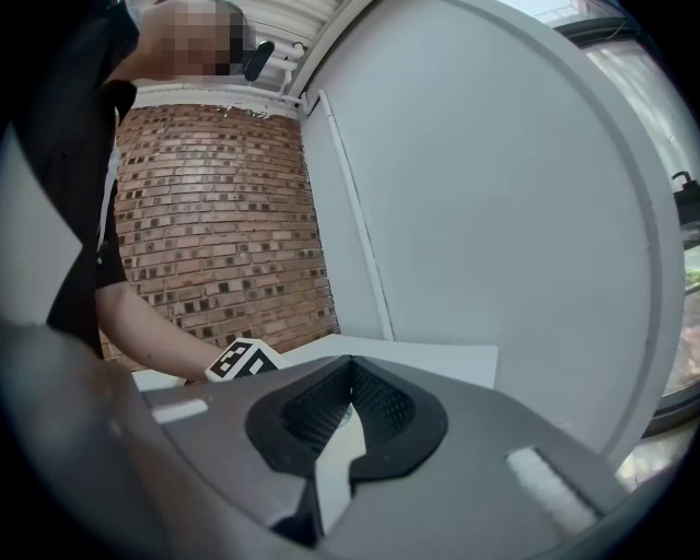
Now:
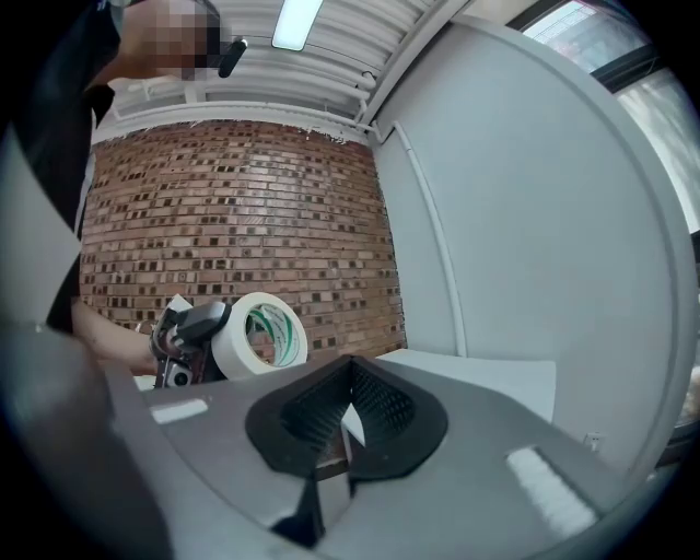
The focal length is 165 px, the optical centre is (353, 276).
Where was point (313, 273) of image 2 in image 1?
[219, 261]
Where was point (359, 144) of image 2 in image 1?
[285, 118]
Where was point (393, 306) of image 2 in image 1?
[319, 289]
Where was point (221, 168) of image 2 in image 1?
[131, 161]
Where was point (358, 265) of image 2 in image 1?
[272, 247]
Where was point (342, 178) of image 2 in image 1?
[259, 154]
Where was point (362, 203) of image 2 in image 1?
[280, 179]
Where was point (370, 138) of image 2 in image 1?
[299, 111]
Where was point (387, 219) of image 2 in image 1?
[311, 194]
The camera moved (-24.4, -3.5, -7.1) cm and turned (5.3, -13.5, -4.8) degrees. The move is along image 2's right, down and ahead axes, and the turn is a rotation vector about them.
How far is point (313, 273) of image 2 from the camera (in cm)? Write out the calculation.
In image 1: (219, 261)
Lens distortion: too large to triangulate
Depth by eye ≈ 86.5 cm
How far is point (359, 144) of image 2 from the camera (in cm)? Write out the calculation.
In image 1: (285, 118)
Lens distortion: too large to triangulate
Depth by eye ≈ 126.6 cm
